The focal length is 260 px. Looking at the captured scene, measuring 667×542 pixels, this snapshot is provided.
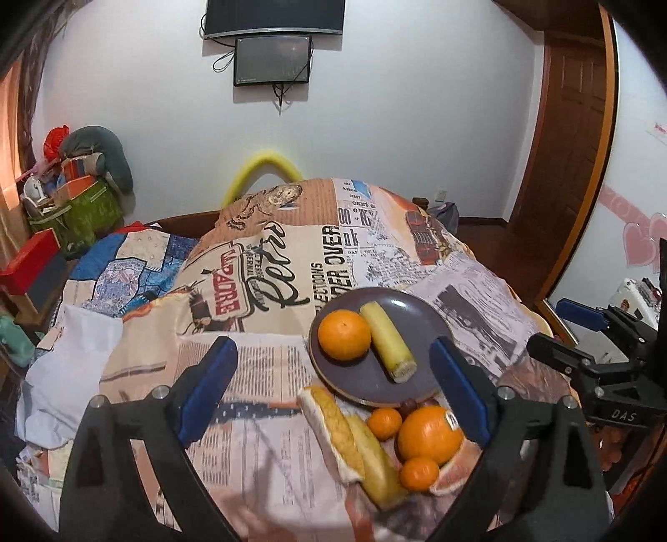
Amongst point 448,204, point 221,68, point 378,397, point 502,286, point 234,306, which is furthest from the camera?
point 448,204

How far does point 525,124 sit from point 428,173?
1.142 meters

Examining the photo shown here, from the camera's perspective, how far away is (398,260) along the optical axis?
52.9 cm

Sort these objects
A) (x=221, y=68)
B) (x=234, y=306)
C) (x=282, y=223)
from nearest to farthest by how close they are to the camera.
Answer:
(x=234, y=306)
(x=282, y=223)
(x=221, y=68)

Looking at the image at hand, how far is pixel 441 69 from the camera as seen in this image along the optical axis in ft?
3.832

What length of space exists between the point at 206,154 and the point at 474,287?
4.742 ft

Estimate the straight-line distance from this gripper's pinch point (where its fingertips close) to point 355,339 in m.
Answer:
0.166

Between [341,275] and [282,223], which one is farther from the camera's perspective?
[282,223]

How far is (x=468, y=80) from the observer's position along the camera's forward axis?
1224 mm

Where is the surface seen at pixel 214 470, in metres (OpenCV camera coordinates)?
(-0.115, 0.194, 0.170)

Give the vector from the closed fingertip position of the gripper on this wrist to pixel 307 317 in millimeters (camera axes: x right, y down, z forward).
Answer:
(-38, 32, 225)

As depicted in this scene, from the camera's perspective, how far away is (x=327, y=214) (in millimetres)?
623

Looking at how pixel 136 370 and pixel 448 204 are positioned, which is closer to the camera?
pixel 136 370

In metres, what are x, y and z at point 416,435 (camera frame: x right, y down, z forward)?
(0.075, 0.151, 0.189)

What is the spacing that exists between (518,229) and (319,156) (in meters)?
1.846

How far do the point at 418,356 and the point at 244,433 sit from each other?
9.12 inches

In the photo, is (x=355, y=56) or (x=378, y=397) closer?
(x=378, y=397)

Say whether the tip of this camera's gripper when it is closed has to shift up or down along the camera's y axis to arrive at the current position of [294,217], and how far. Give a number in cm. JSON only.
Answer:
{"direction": "up", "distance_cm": 16.0}

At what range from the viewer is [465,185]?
177.8cm

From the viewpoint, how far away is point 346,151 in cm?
143.4

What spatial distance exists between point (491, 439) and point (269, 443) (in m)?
0.228

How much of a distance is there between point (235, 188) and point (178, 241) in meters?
0.661

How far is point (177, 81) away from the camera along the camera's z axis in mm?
911

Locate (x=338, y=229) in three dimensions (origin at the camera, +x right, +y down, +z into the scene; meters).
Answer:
(0.009, -0.094, 0.596)

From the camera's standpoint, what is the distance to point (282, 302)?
390 mm

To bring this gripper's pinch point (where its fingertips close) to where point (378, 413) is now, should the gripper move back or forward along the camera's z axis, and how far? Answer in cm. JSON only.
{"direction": "forward", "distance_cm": 9.8}

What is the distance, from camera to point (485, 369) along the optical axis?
0.291 m
